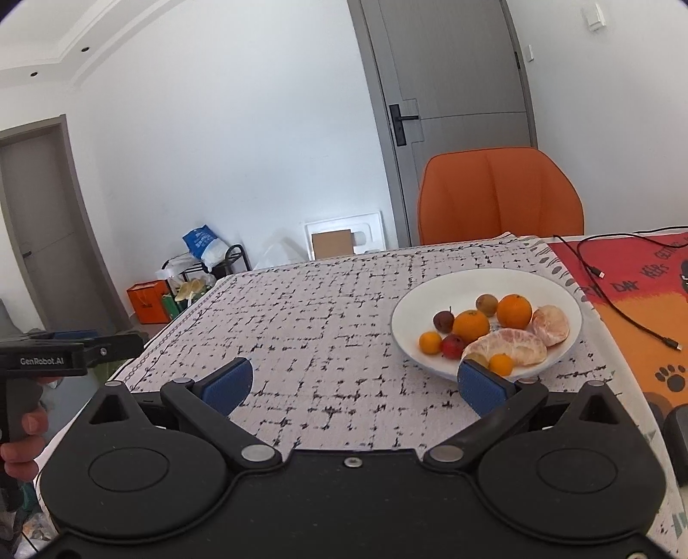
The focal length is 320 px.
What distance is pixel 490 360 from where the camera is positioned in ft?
0.851

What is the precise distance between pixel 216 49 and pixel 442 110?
4.714ft

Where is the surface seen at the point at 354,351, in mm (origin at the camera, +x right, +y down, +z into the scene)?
(2, 78, 360)

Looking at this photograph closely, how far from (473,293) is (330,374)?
0.658ft

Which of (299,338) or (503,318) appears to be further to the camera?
(299,338)

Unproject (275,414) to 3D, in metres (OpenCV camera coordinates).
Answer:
(-0.076, 0.128, 0.289)

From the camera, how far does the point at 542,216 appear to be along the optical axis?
754mm

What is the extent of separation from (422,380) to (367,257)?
0.351 m

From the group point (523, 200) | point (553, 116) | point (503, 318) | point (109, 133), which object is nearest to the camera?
point (503, 318)

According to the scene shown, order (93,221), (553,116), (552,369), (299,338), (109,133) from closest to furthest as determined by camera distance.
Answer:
(552,369) → (299,338) → (553,116) → (109,133) → (93,221)

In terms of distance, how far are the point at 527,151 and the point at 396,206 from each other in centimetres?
103.6

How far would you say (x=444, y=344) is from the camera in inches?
11.89

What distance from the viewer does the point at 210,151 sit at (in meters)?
1.784

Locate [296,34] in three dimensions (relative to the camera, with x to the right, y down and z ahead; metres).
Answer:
(-0.319, -1.411, 1.391)

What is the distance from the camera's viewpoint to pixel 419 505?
0.141 feet

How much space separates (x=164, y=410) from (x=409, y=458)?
0.067 meters

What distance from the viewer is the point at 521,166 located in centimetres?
76.0

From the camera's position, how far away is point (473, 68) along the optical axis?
1.342 meters

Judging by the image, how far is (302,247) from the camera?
1.976 m

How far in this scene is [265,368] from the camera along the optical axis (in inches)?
14.28

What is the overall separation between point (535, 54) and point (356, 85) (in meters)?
0.975

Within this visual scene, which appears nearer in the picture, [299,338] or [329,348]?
[329,348]

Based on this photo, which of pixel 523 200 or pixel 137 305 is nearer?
pixel 523 200
